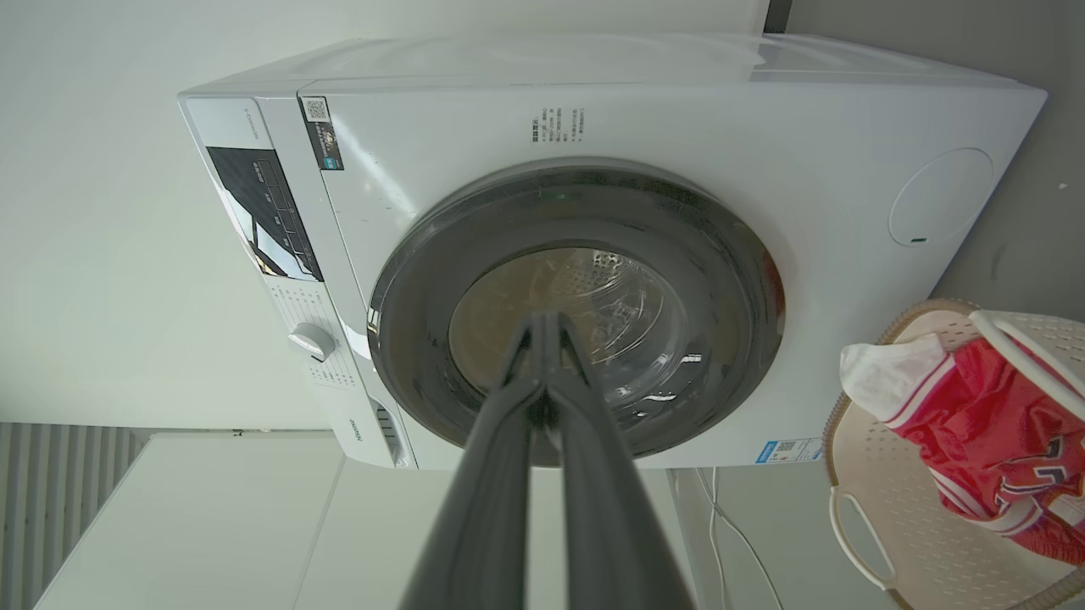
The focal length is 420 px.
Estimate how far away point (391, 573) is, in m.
1.113
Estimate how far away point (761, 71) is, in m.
0.391
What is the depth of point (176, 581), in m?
1.081
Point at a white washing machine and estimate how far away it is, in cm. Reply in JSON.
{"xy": [714, 191], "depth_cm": 41.6}
